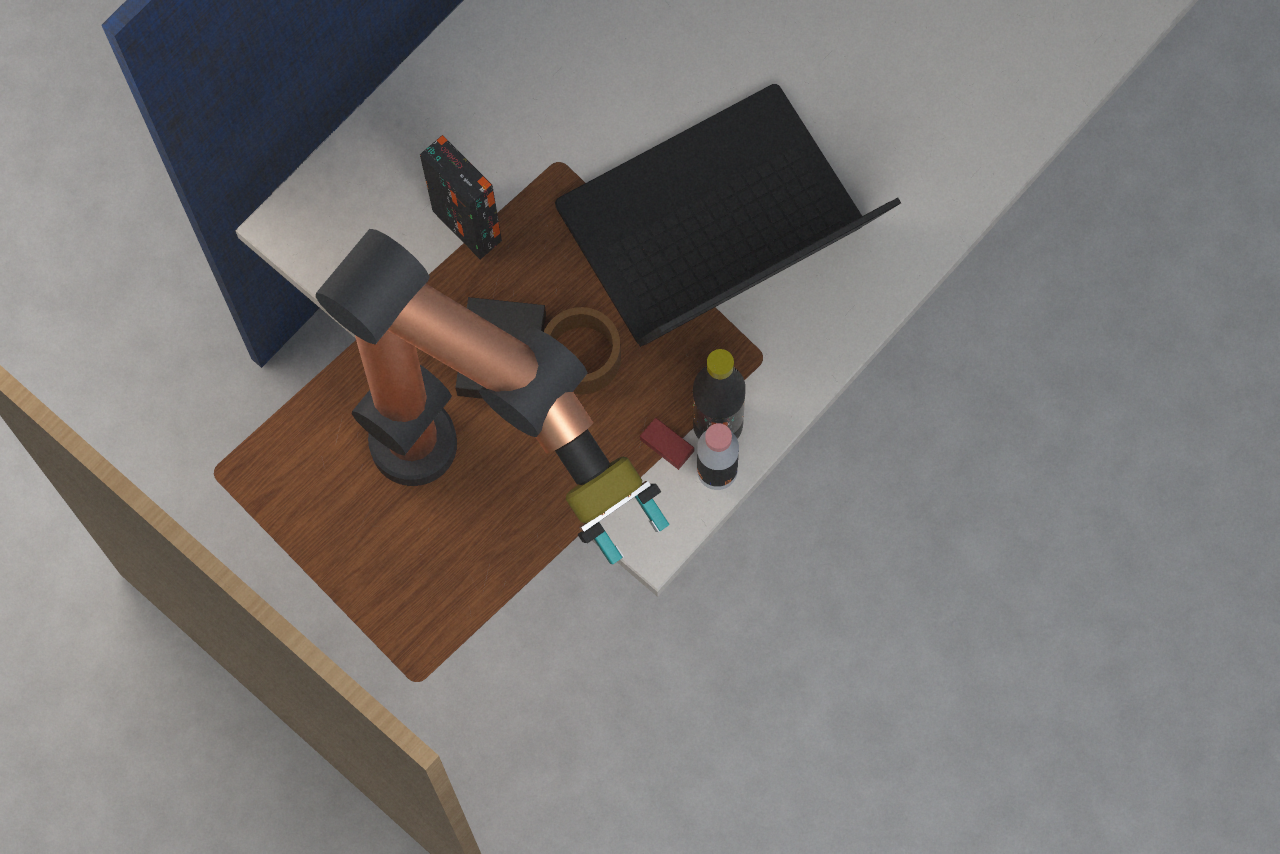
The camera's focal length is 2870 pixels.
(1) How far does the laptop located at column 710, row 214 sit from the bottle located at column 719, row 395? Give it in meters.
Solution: 0.32
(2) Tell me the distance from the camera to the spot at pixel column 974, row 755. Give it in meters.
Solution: 3.95
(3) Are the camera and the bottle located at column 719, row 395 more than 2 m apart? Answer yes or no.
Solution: yes
